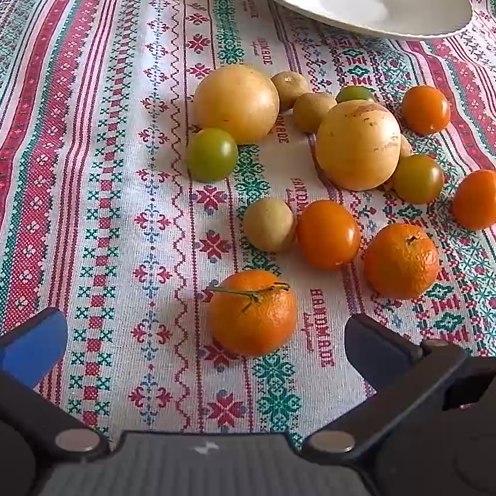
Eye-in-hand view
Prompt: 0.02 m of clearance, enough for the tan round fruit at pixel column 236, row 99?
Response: No.

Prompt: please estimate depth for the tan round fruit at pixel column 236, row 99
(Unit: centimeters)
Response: 23 cm.

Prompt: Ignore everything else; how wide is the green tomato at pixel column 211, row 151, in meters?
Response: 0.03 m.

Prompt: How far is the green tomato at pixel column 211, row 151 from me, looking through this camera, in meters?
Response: 0.23 m.

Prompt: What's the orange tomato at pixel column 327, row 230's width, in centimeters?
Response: 3 cm.

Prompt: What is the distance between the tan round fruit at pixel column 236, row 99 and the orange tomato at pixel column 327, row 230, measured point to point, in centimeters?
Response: 9 cm.

